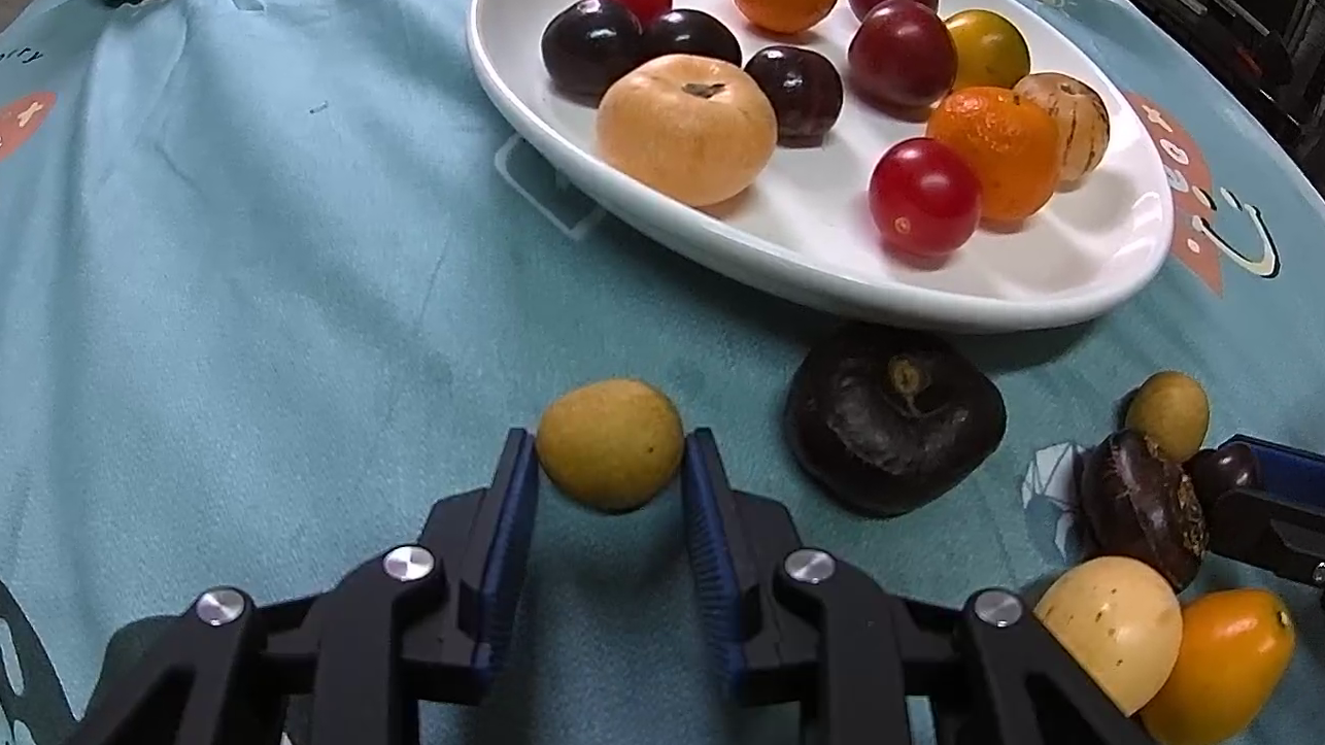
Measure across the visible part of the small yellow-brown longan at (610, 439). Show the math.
True span ≈ 2.6 cm
Edges: (586, 384), (639, 507)
Span in pixels = √((639 − 586)² + (507 − 384)²) = 134 px
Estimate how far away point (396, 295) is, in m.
0.153
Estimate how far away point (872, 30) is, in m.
0.192
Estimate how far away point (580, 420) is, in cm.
11.5
